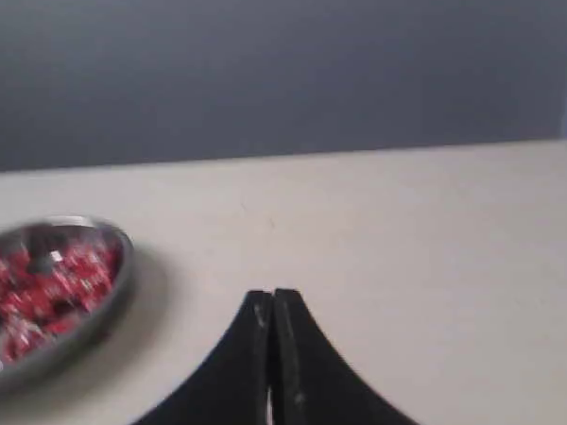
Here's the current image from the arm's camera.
Point to a bowl, then give the depth in mm.
Answer:
(108, 308), 387 millimetres
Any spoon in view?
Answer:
Nope
From where this photo was taken, how far away is the surface at (487, 133)?
Answer:
760 millimetres
